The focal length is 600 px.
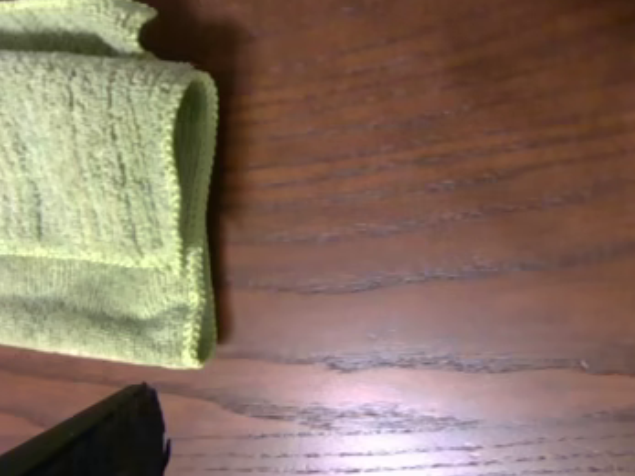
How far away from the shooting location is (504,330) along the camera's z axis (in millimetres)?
171

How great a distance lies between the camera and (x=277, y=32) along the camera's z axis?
18.6cm

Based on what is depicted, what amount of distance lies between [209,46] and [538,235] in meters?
0.119

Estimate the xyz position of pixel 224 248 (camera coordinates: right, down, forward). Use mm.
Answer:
(-30, 3, 204)

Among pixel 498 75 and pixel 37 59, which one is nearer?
pixel 498 75

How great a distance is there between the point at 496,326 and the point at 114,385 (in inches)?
5.57

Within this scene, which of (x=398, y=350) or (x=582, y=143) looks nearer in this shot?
(x=582, y=143)

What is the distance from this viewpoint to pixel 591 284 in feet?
0.522

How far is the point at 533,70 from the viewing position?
0.157 meters

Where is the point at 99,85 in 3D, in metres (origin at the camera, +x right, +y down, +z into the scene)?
(-0.062, -0.045, 0.184)

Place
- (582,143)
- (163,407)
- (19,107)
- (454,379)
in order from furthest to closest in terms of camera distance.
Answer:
(163,407) → (19,107) → (454,379) → (582,143)

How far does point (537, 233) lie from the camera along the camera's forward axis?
16.3 centimetres

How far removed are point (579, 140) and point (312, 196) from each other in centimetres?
8.2

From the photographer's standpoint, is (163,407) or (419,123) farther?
(163,407)

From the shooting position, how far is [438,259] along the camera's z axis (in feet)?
0.577

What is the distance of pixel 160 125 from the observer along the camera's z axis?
0.583 ft

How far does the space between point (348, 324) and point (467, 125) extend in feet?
0.239

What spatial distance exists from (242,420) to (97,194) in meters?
0.088

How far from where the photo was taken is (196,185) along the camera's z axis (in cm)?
19.2

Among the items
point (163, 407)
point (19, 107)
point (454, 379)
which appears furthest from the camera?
point (163, 407)

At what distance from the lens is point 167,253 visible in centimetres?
19.4

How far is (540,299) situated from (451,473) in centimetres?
6.4

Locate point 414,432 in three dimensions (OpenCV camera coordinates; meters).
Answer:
(0.031, 0.062, 0.188)
